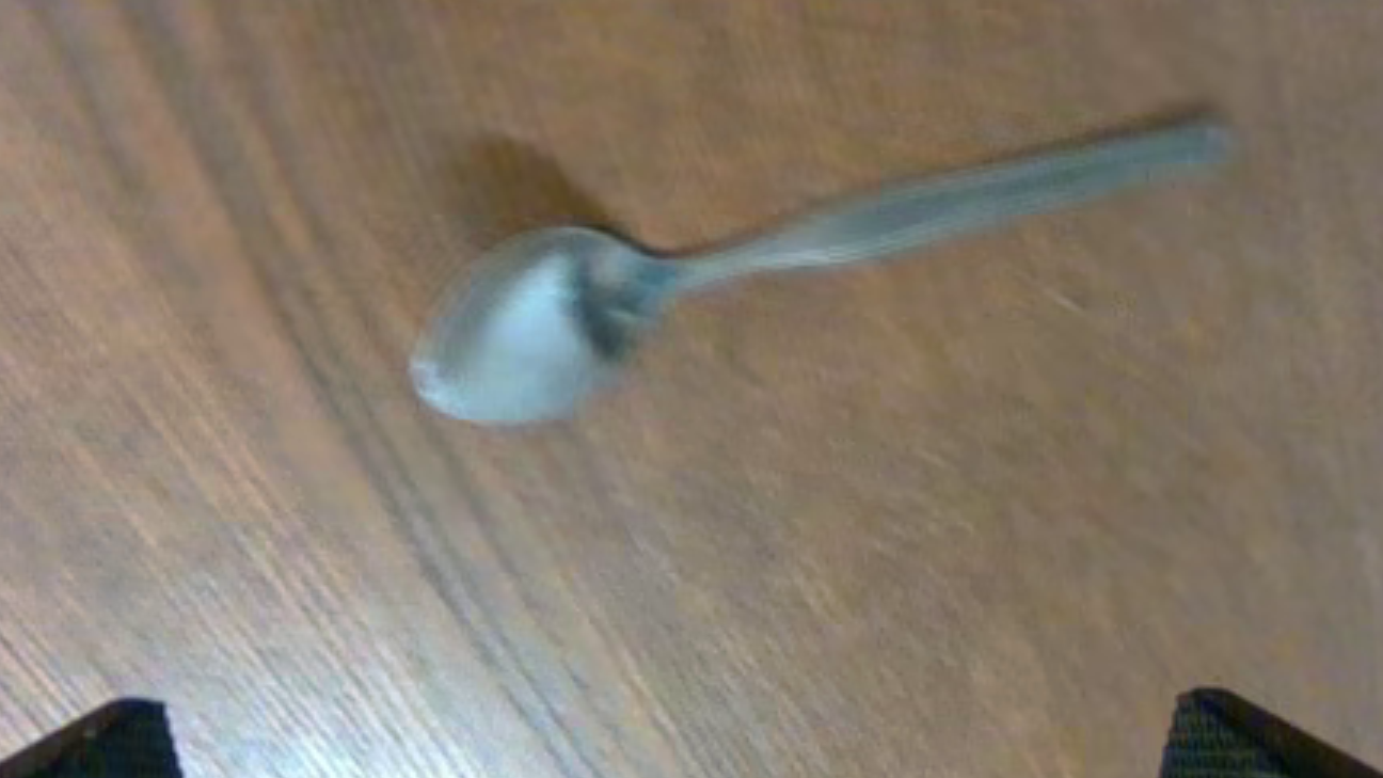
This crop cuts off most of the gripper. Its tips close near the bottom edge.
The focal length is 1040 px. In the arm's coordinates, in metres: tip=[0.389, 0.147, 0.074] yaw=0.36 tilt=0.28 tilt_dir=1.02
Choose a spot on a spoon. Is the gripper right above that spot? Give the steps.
Spoon: pixel (565, 296)
Where the gripper would land: (563, 445)
Error right in the picture: about 0.000 m
Error up in the picture: about 0.026 m
Picture right, in the arm's axes = (cos(yaw), sin(yaw)) = (cos(0.36), sin(0.36)) = (0.936, 0.352)
Picture up, in the arm's axes = (-sin(yaw), cos(yaw)) = (-0.352, 0.936)
Move = error right * picture right + error up * picture up = 0.000 * (0.936, 0.352) + 0.026 * (-0.352, 0.936) = (-0.009, 0.024) m
New position = tip + move = (0.389, 0.147) + (-0.009, 0.024) = (0.380, 0.171) m
Length of the move = sqrt((-0.009)^2 + 0.024^2) = 0.026 m
Lined up (within 0.02 m)? 0.026 >= 0.02, so no
